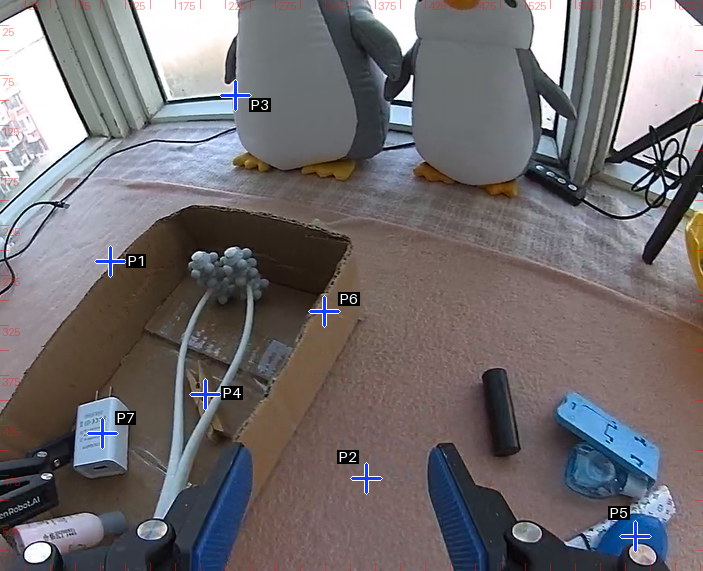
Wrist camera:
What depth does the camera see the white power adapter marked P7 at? That's 8 inches.
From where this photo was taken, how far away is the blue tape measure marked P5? Around 6 inches.
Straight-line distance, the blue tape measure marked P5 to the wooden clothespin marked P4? 10 inches
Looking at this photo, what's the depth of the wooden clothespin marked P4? That's 9 inches.
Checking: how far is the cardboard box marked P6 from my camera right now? 9 inches.
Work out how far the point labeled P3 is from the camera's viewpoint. Its depth is about 16 inches.
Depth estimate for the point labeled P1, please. That's 15 inches.
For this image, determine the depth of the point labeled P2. I'd estimate 8 inches.
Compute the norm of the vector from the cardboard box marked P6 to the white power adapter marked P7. Best guess: 6 inches.
